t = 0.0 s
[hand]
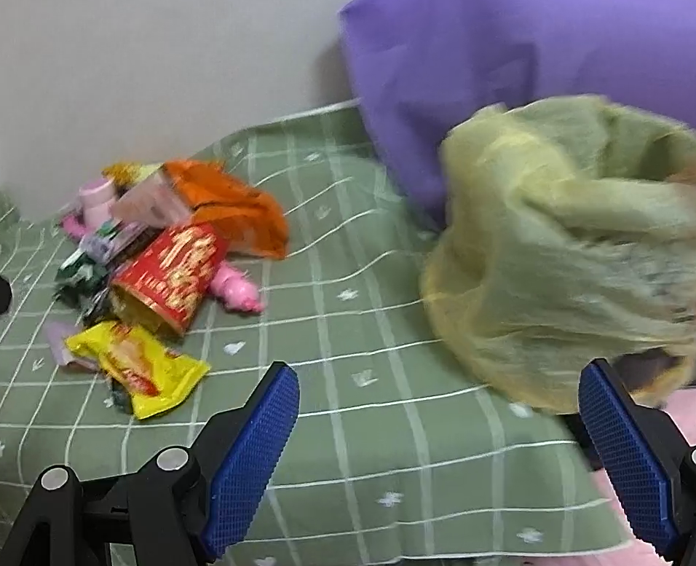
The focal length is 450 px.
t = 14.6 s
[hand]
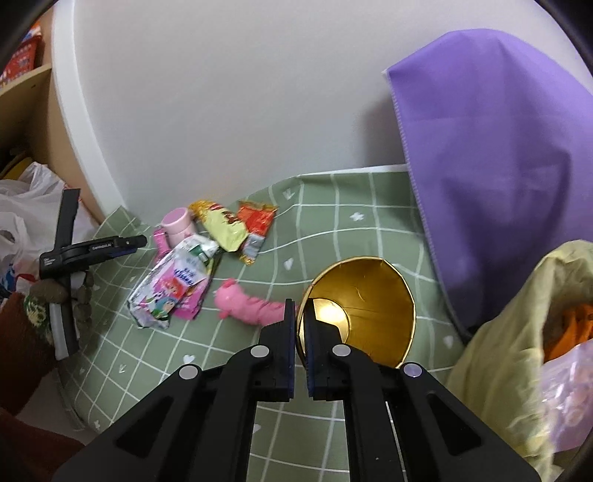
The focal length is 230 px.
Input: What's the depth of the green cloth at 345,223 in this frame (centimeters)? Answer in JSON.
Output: {"result_cm": 24.9}
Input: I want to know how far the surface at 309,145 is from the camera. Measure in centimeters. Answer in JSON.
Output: {"result_cm": 27.2}
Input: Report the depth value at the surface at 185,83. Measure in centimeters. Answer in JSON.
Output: {"result_cm": 22.6}
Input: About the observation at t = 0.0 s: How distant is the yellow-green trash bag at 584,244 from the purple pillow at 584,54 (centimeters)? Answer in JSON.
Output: {"result_cm": 29.4}
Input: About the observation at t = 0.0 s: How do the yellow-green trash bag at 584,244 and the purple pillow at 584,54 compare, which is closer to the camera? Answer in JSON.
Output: {"result": "yellow-green trash bag"}
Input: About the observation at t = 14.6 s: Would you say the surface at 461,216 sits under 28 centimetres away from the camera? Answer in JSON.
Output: {"result": true}
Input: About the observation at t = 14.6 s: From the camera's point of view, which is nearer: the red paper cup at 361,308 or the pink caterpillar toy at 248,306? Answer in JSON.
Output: {"result": "red paper cup"}
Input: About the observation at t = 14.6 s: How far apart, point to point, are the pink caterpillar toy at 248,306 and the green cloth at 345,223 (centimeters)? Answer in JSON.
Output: {"result_cm": 13.7}
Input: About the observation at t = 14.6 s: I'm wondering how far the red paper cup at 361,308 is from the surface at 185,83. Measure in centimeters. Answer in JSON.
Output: {"result_cm": 34.2}
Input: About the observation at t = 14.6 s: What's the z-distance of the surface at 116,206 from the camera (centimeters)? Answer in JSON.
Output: {"result_cm": 37.8}
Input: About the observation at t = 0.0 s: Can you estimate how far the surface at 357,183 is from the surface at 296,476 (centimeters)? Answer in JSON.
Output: {"result_cm": 27.8}
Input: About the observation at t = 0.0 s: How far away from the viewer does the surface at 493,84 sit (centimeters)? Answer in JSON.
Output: {"result_cm": 41.4}
